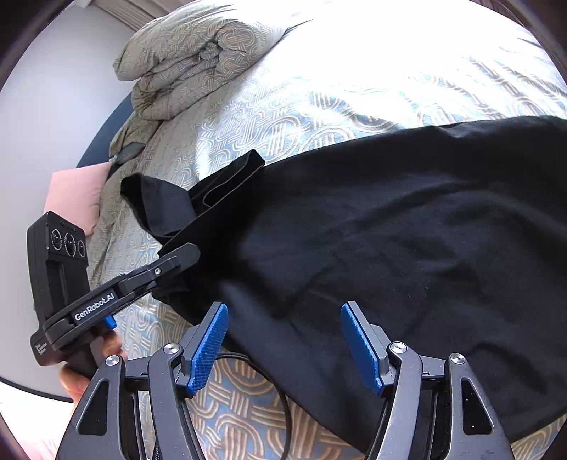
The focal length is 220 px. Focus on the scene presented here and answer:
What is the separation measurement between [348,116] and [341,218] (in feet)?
0.421

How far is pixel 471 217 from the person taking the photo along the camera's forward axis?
0.330ft

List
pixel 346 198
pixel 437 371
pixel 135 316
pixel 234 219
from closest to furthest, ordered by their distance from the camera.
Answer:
1. pixel 437 371
2. pixel 346 198
3. pixel 234 219
4. pixel 135 316

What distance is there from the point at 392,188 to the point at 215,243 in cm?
16.3

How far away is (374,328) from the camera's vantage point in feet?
0.294

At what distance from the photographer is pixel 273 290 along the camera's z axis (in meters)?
0.164

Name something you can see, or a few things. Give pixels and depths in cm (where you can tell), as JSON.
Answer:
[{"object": "black pants", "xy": [389, 230], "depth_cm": 13.2}, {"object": "pink pillow", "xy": [76, 194]}, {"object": "rumpled grey-green patterned duvet", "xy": [184, 56]}, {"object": "bed", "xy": [283, 106], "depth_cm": 26.9}]

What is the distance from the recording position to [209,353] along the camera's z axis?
0.288 feet

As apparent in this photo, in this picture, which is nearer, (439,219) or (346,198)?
(439,219)

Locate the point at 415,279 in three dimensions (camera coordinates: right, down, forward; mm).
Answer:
(78, 18, 114)

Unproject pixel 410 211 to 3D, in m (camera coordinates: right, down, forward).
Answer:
(0.084, -0.025, 0.127)

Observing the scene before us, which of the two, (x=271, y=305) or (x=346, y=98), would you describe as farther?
(x=346, y=98)

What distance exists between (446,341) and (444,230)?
67 millimetres

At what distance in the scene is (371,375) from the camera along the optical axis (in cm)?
7.0

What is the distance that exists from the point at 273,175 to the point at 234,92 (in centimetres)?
38.5

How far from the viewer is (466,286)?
0.093 m

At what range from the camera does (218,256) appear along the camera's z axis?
0.682 feet

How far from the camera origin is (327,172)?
0.175 metres
